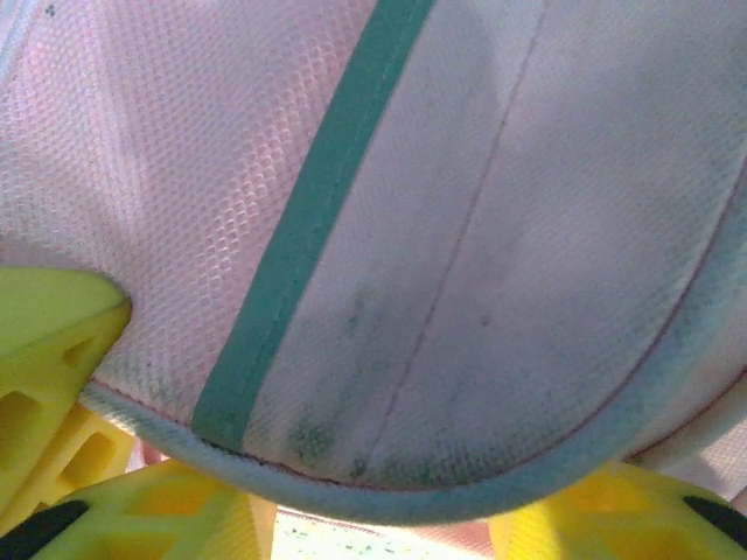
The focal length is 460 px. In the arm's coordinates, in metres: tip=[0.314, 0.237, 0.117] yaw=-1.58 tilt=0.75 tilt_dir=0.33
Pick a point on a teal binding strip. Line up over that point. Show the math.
Teal binding strip: at (367, 84)
Where the gripper would land: (382, 454)
Error right in the image ~ 0.007 m (measured parallel to the ground, though from here the point appears left of the landing spot)
Error up in the image ~ 0.063 m
Image right, in the arm's axes = (cos(yaw), sin(yaw)) = (cos(-1.58), sin(-1.58)) = (-0.009, -1.000)
Image up, in the arm's axes = (-sin(yaw), cos(yaw)) = (1.000, -0.009)
Move = error right * image right + error up * image up = 0.007 * (-0.009, -1.000) + 0.063 * (1.000, -0.009) = (0.063, -0.008) m
Target = tip + move = (0.314, 0.237) + (0.063, -0.008) = (0.377, 0.229) m
Distance to move = sqrt(0.063**2 + (-0.008)**2) = 0.064 m
Lined up before moving (within 0.02 m)? 0.064 >= 0.02, so no
